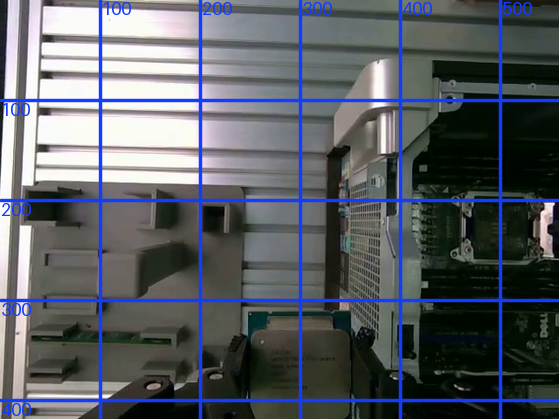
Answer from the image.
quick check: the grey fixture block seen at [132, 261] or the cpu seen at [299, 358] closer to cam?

cpu

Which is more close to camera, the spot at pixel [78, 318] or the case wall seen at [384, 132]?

case wall seen at [384, 132]

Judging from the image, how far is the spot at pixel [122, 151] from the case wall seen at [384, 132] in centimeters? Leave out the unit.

28.2

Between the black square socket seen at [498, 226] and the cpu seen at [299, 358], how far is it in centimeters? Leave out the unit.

30.5

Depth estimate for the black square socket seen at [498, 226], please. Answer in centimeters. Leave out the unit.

35.5

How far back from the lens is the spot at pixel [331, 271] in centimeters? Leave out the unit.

35.3

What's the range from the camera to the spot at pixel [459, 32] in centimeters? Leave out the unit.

37.5

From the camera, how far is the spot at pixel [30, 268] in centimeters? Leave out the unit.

36.4

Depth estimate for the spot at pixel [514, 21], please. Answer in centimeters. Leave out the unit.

37.6

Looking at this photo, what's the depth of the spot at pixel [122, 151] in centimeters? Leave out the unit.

37.0

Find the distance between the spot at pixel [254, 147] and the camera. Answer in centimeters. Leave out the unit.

37.2

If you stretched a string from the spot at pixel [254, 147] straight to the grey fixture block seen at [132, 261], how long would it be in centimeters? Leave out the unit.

19.4

